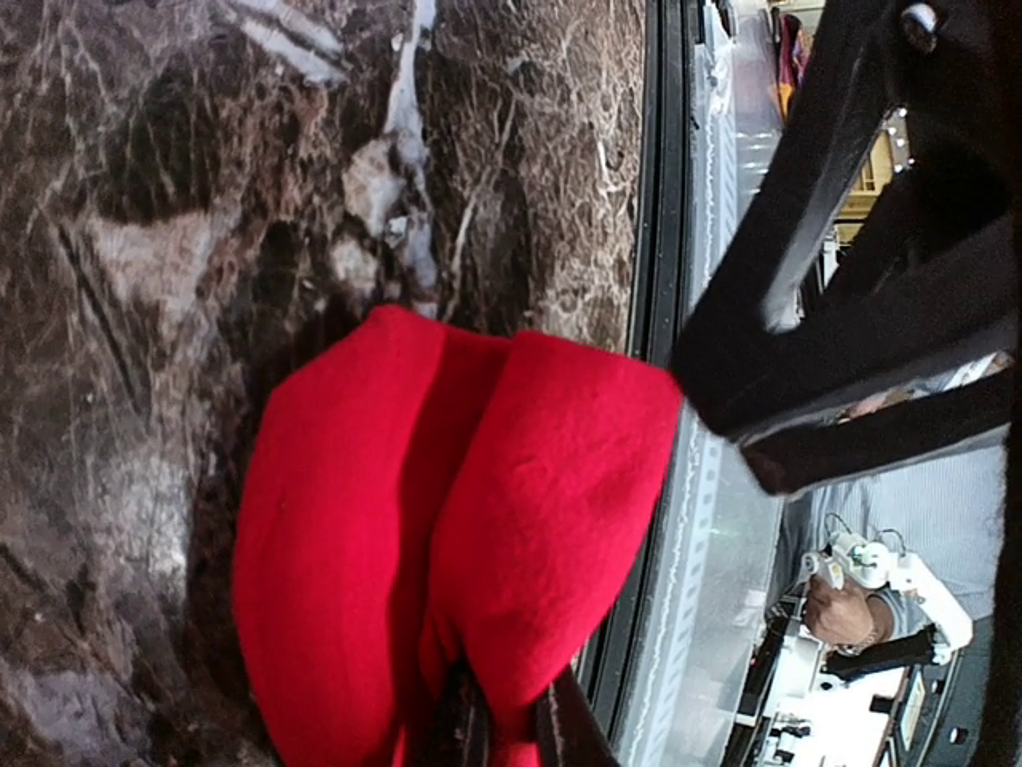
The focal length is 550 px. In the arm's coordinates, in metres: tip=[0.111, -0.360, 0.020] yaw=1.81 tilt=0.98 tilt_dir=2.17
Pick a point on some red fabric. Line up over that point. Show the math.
Red fabric: pixel (452, 486)
Going straight down, the gripper lands at: (458, 650)
Offset right in the image ~ -0.011 m
Offset up in the image ~ 0.039 m
Image right, in the arm's axes = (cos(yaw), sin(yaw)) = (cos(1.81), sin(1.81)) = (-0.237, 0.972)
Image up, in the arm's axes = (-sin(yaw), cos(yaw)) = (-0.972, -0.237)
Move = offset right * image right + offset up * image up = -0.011 * (-0.237, 0.972) + 0.039 * (-0.972, -0.237) = (-0.035, -0.020) m
New position = tip + move = (0.111, -0.360) + (-0.035, -0.020) = (0.076, -0.380) m
Distance to move = sqrt((-0.035)**2 + (-0.020)**2) = 0.040 m
Already lined up (within 0.02 m)? 0.040 >= 0.02, so no
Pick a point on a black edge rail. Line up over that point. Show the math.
Black edge rail: pixel (609, 662)
Going straight down, the gripper lands at: (458, 650)
Offset right in the image ~ 0.075 m
Offset up in the image ~ -0.049 m
Image right, in the arm's axes = (cos(yaw), sin(yaw)) = (cos(1.81), sin(1.81)) = (-0.237, 0.972)
Image up, in the arm's axes = (-sin(yaw), cos(yaw)) = (-0.972, -0.237)
Move = offset right * image right + offset up * image up = 0.075 * (-0.237, 0.972) + (-0.049) * (-0.972, -0.237) = (0.030, 0.085) m
New position = tip + move = (0.111, -0.360) + (0.030, 0.085) = (0.141, -0.275) m
Distance to move = sqrt(0.030**2 + 0.085**2) = 0.090 m
Already lined up (within 0.02 m)? 0.090 >= 0.02, so no
